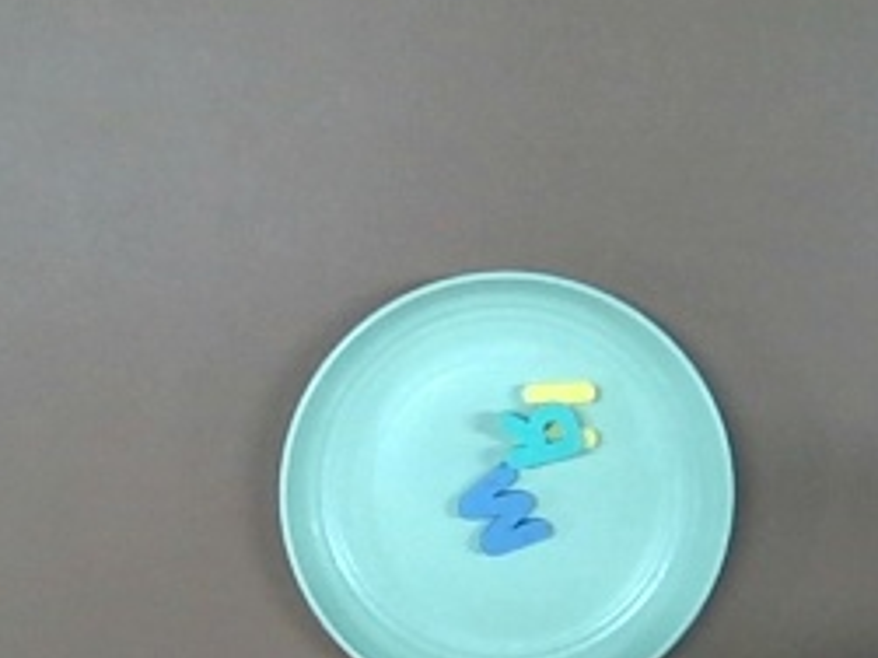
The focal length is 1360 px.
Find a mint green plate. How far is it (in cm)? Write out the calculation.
Location: (526, 631)
Edge pixels: (281, 495), (732, 495)
Apparent span = 732 - 281 = 451 px
True span ≈ 20.0 cm
Depth = focal length · true span / apparent span = 1360 · 20.0 / 451 = 60.3 cm
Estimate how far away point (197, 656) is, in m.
0.651
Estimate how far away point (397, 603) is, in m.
0.630
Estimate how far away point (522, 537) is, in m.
0.620
